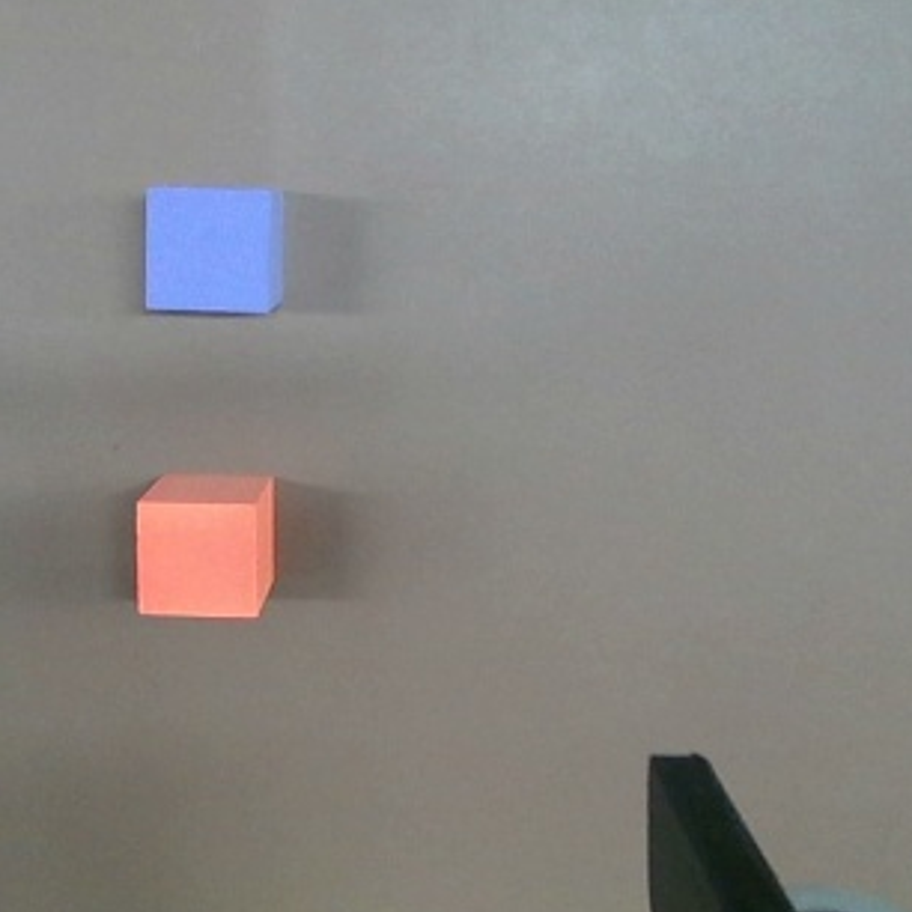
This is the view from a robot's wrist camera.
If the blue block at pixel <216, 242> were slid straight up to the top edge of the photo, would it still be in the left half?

yes

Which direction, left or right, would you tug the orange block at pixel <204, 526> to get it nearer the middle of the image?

right

